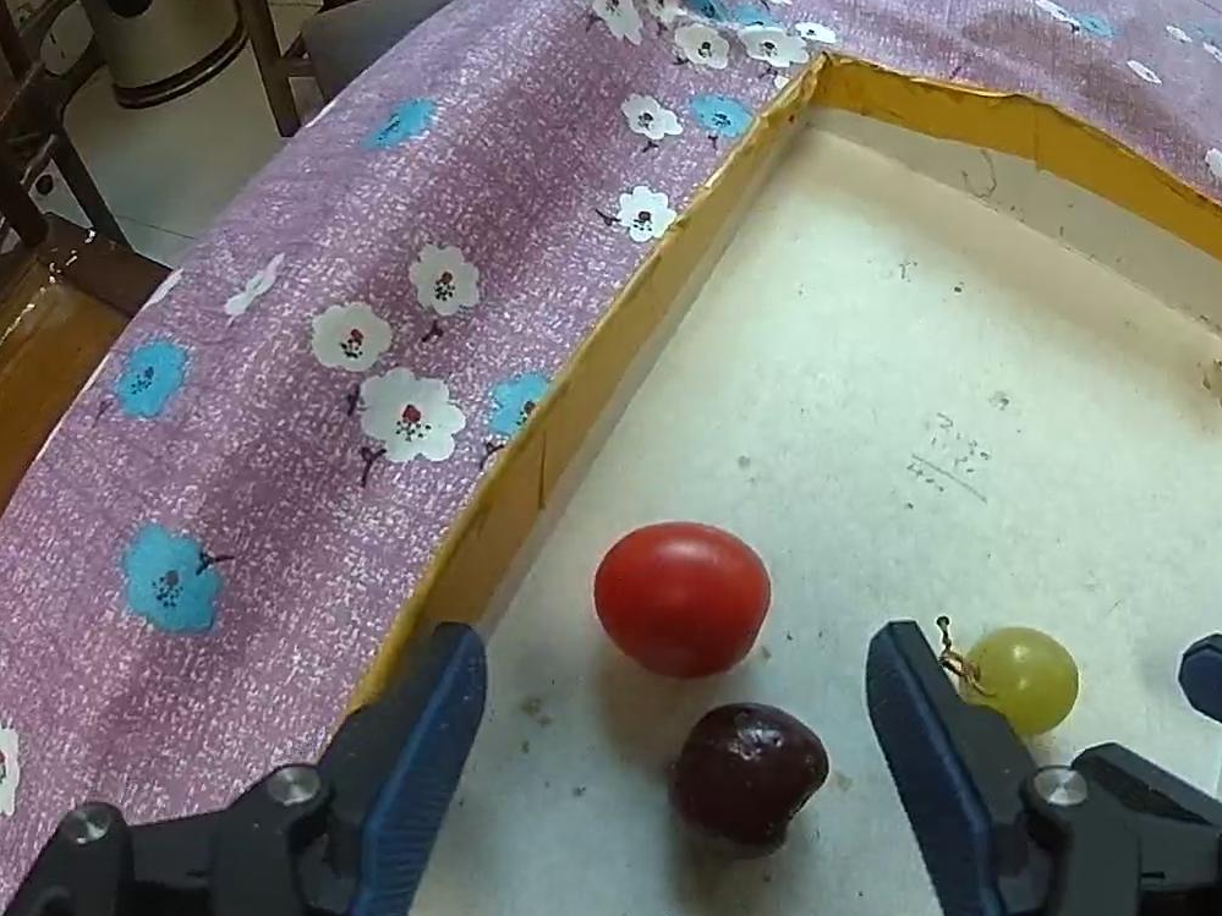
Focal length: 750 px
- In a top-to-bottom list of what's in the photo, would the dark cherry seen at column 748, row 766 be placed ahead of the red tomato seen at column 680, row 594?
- No.
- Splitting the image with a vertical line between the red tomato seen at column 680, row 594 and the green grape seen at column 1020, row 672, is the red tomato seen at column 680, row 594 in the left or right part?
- Left.
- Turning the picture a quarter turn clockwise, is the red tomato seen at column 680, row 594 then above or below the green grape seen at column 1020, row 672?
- Above.
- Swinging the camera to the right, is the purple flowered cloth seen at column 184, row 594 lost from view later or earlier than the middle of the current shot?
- Earlier.
